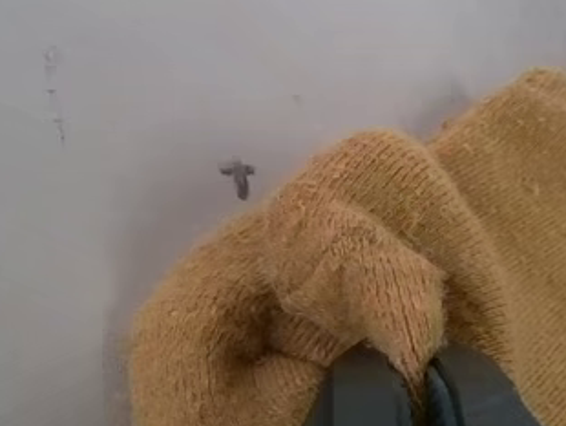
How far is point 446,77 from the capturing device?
0.628ft

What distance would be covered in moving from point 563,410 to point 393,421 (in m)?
0.071

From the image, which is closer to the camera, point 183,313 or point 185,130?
point 183,313

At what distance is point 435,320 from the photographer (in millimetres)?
89

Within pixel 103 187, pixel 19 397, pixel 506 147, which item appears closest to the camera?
pixel 19 397

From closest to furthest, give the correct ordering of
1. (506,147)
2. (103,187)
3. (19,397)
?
(19,397), (103,187), (506,147)

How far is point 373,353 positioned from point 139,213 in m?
0.053

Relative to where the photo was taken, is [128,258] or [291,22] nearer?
[128,258]

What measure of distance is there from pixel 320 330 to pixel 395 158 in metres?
0.028

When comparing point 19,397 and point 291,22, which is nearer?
point 19,397

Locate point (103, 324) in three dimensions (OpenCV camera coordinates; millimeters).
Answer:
(-27, 17, 107)

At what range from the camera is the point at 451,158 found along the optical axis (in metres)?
0.154

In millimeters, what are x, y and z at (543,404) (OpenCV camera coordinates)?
(48, 35, 126)

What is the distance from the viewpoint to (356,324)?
0.091m

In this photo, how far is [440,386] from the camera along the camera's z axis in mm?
77

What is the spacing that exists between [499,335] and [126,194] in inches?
2.55

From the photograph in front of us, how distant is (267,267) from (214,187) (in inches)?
1.26

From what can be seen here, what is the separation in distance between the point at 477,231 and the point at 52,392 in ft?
0.219

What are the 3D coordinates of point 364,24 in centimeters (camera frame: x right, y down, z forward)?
(2.1, -4.7, 18.6)

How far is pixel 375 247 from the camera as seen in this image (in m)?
0.095

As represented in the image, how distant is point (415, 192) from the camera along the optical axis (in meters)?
0.107

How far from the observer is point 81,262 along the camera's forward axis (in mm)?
112

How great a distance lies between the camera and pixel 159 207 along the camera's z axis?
0.125m
